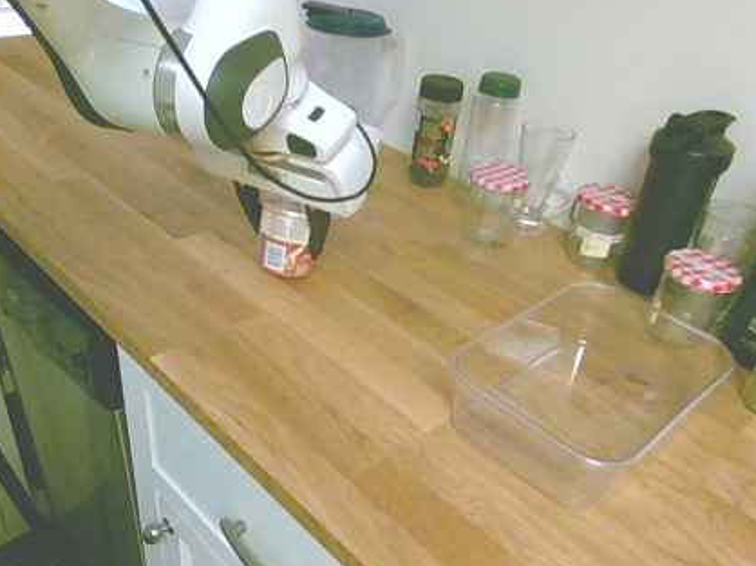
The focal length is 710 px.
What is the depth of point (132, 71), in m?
0.560
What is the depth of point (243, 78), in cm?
55.0
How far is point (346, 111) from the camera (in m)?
0.688
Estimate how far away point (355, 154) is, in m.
0.703
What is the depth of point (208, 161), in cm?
78.5
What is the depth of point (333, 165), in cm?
68.4
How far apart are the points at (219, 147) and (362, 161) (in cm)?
18.0
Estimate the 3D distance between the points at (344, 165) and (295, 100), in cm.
7.6
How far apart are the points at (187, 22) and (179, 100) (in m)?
0.062
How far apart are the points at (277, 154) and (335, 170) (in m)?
0.067
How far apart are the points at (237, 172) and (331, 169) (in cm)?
13.8
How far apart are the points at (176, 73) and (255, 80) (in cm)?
6.1
